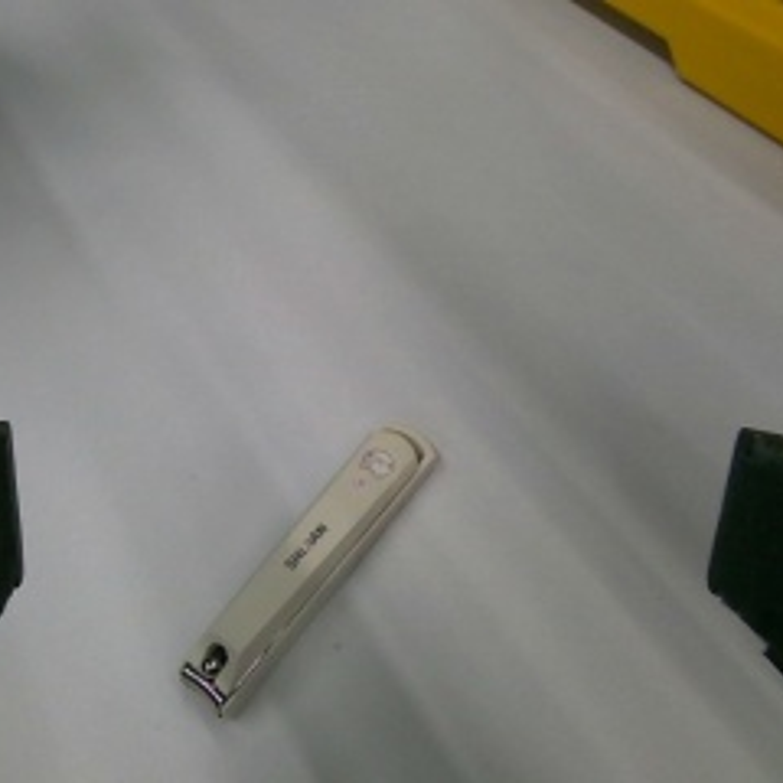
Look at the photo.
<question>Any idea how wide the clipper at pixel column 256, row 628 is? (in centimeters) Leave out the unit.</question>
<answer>1.4</answer>
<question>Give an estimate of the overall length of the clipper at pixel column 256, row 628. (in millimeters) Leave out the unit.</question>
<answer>69</answer>
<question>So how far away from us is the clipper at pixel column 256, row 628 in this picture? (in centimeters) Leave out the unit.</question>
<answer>13.6</answer>
